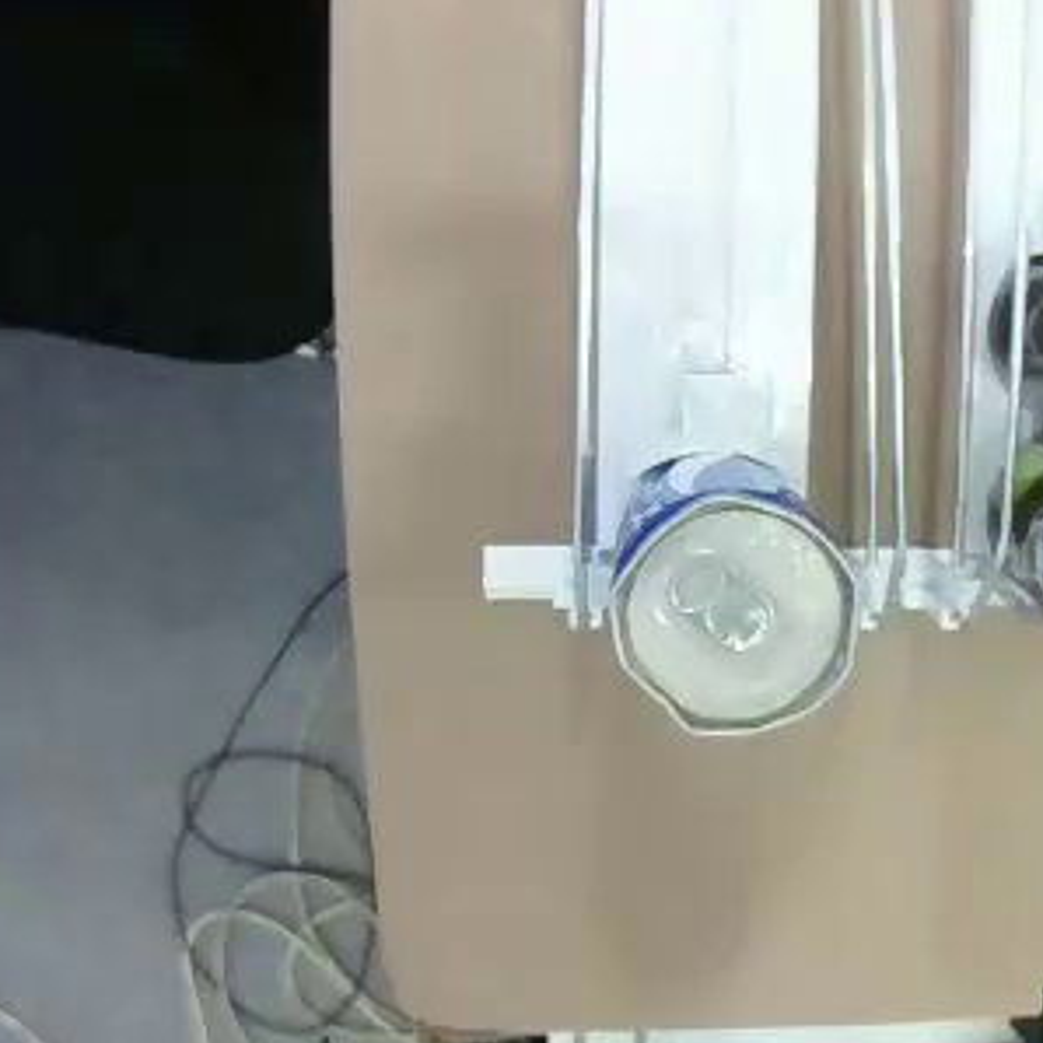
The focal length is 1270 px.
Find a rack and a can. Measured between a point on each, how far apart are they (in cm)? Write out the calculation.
Rack: at (701, 5), depth ≈ 35.1 cm
Can: at (733, 589), depth ≈ 25.9 cm
Offset across the image ≈ 18.3 cm
Depth offset = 35.1 - 25.9 = 9.2 cm
Straight-line distance = sqrt(offset across the image^2 + depth offset^2) = sqrt(18.3^2 + 9.2^2) = 20.5 cm
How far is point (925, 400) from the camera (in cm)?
38.4
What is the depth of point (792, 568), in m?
0.258
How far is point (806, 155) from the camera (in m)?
0.363
